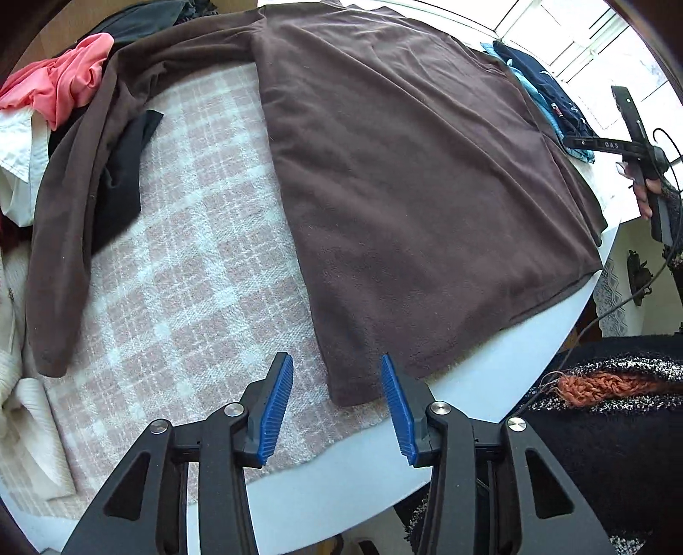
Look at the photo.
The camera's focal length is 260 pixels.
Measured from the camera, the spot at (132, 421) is 12.8 centimeters away.
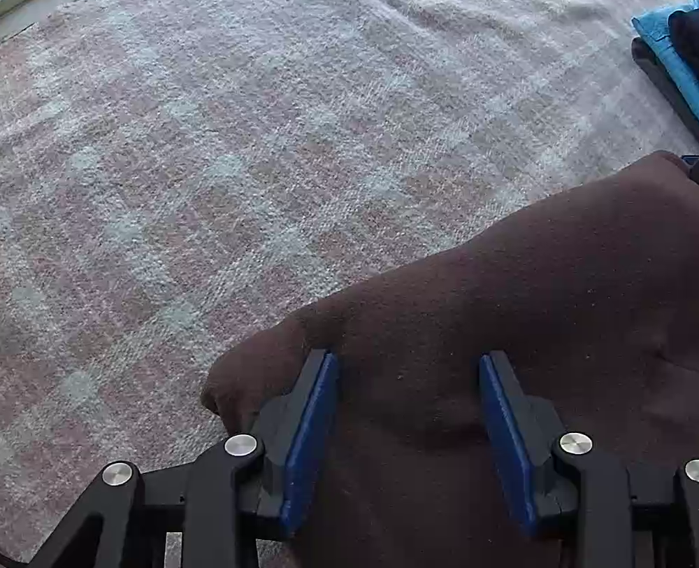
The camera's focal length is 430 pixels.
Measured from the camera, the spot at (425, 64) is 19.7 centimeters away.
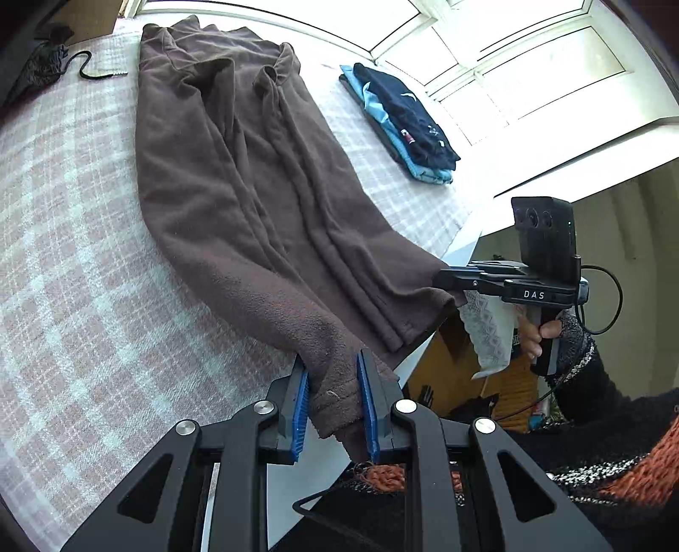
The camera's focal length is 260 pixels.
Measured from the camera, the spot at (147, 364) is 13.2 centimeters away.
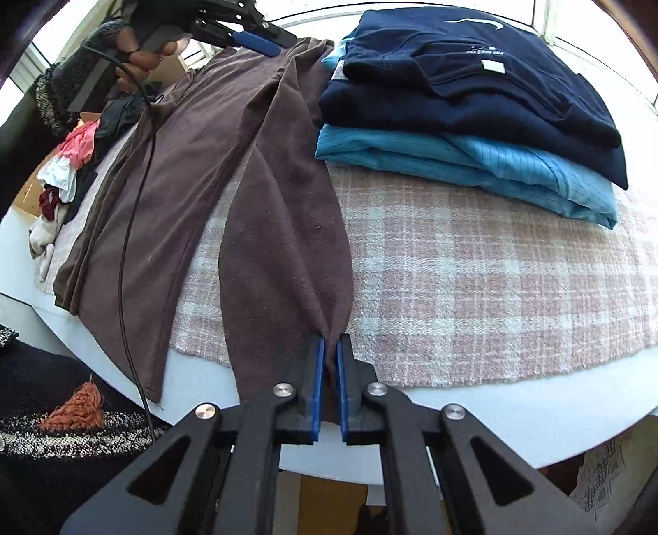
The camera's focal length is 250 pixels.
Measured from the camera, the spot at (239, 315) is 12.8 centimeters away.
